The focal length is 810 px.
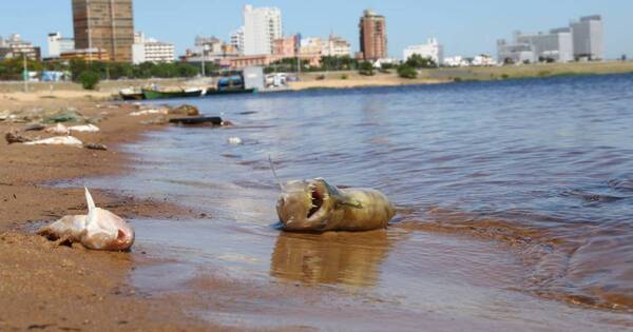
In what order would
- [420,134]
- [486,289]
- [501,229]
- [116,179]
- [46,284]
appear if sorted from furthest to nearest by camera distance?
[420,134]
[116,179]
[501,229]
[486,289]
[46,284]

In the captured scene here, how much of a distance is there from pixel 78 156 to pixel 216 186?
355 centimetres

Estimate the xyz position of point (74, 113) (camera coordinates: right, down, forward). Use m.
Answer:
(-8.23, -1.79, 27.61)

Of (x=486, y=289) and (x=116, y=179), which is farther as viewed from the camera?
(x=116, y=179)

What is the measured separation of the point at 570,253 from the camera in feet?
22.1

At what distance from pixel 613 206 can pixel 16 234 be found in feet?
19.3

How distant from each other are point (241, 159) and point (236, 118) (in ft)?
73.0

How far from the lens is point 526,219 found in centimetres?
817

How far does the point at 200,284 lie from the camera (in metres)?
4.88

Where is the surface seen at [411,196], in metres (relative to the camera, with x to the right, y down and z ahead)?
(1.20, 0.38, 10.20)

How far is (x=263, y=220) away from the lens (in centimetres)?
814

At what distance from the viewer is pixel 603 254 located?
650cm

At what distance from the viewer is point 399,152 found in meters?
16.1

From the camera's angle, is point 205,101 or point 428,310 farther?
point 205,101

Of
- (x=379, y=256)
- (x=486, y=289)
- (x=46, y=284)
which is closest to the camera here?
(x=46, y=284)

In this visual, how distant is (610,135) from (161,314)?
14852 mm

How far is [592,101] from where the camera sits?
35.8 meters

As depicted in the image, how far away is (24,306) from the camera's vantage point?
12.9 ft

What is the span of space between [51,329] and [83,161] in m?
9.83

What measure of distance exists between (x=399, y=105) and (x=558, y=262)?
39107mm

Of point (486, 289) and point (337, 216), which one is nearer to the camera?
point (486, 289)

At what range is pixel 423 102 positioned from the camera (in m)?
48.2

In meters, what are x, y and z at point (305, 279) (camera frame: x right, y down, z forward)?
(-0.07, 0.76, 5.41)
